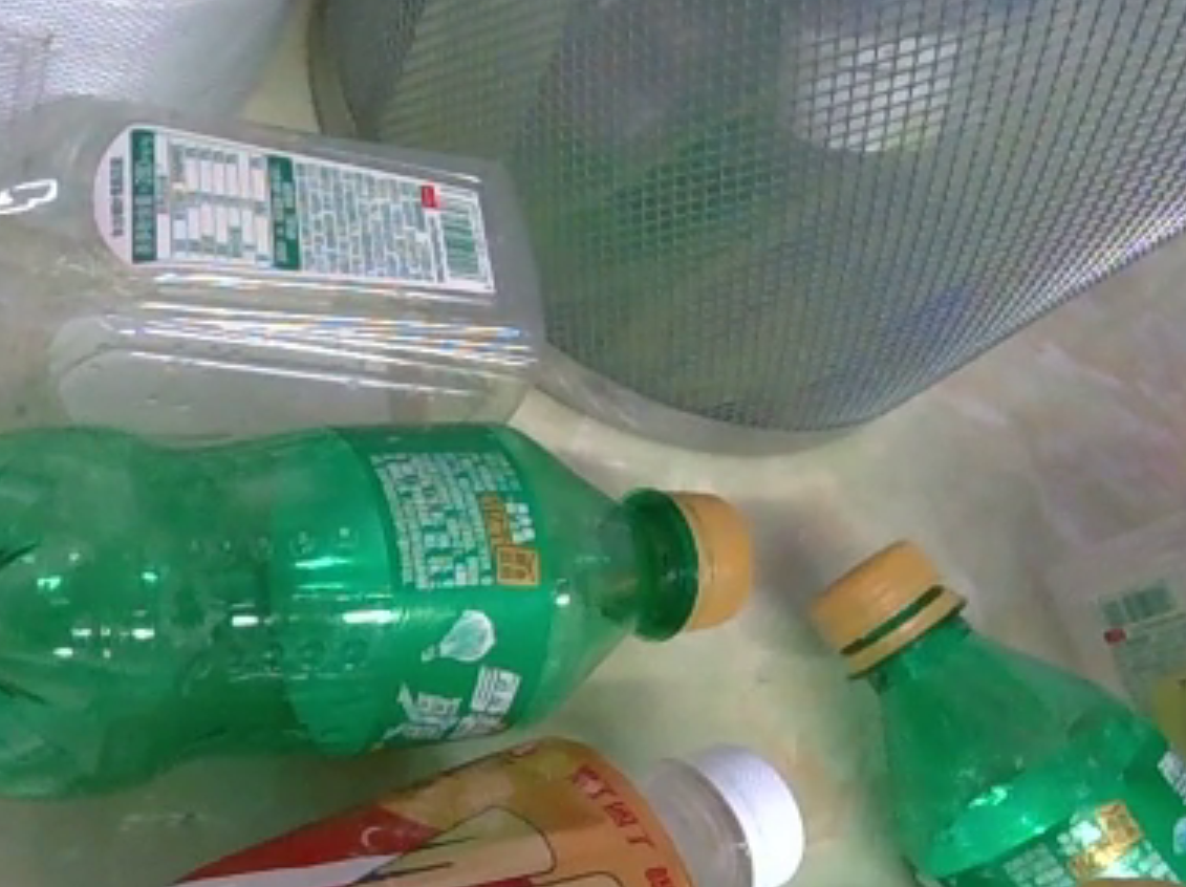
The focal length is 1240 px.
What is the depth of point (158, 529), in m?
0.195
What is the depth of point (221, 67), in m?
0.263
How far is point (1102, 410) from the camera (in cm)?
41.3
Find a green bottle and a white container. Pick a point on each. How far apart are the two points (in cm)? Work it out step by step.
Green bottle: pixel (375, 586), depth ≈ 20.3 cm
White container: pixel (111, 265), depth ≈ 21.7 cm
Difference in the image plane ≈ 7.2 cm
Depth difference = 21.7 − 20.3 = 1.4 cm
Distance = √(difference in the image plane² + depth difference²) = √(7.2² + 1.4²) = 7.3 cm
